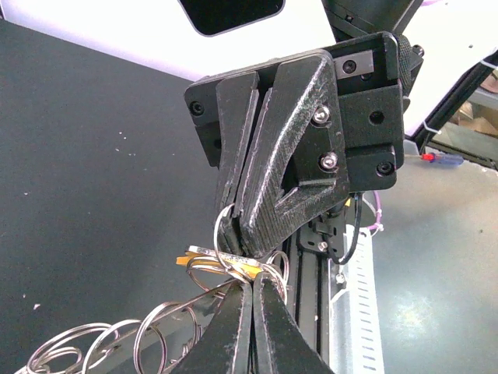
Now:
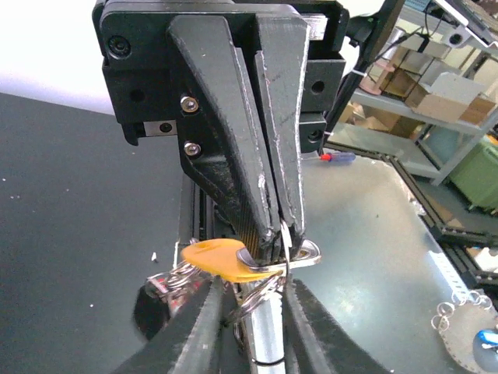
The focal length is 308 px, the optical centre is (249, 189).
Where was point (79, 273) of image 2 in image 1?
[178, 231]
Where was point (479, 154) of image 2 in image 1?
out of view
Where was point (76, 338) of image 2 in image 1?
[172, 287]
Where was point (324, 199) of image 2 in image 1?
[419, 202]
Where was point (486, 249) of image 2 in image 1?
out of view
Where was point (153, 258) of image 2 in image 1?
hidden
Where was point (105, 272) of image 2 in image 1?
[200, 234]
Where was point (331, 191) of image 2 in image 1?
[428, 194]
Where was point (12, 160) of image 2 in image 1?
[133, 122]
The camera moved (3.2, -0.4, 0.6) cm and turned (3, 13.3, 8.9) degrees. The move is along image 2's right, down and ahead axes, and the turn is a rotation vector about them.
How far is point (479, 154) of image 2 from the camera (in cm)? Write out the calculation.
Same point in image 1: out of view, so can't triangulate
Depth by eye ≈ 263.9 cm
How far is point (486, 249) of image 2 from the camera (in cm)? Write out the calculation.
Same point in image 1: out of view, so can't triangulate
Depth by eye ≈ 69.5 cm
